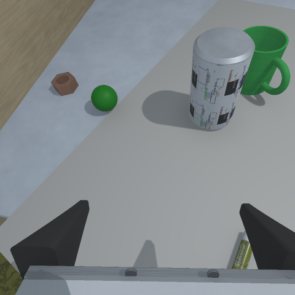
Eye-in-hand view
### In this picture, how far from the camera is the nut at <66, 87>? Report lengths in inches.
The camera is 15in from the nut at <66, 87>.

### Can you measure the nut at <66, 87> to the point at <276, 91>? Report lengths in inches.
Around 14in.

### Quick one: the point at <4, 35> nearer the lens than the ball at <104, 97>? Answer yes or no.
No.

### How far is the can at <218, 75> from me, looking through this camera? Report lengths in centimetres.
About 23cm.

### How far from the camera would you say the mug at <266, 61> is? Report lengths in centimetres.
29cm or so.

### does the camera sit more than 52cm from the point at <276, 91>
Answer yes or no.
No.

